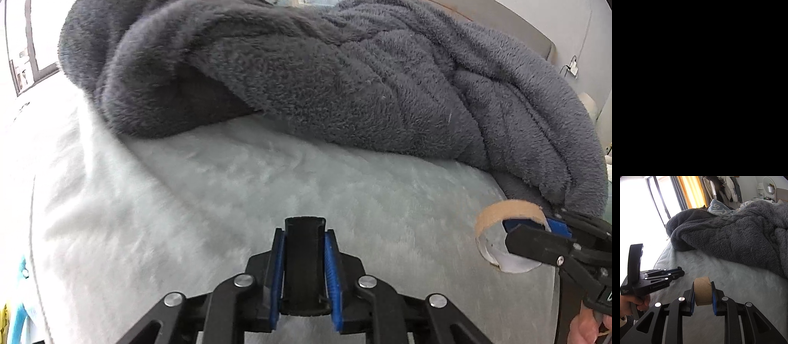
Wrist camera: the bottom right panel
- If I'm looking through this camera, how far away is the point at (733, 308)? A rough figure will do. Say it as you would aloud.
- Six centimetres
- How far away does the brown tape roll at (702, 290) sit from the point where this was shot? A rough figure will do. Say it as you would aloud.
- Ten centimetres
- quick q: the point at (689, 280) under 40 centimetres from the cam? Yes or no?
- Yes
- Tell me if the point at (763, 250) is beyond 37 centimetres from the camera. Yes or no?
- No
- Looking at this photo, is the point at (682, 255) farther from the camera than the point at (700, 248)? Yes or no?
- Yes
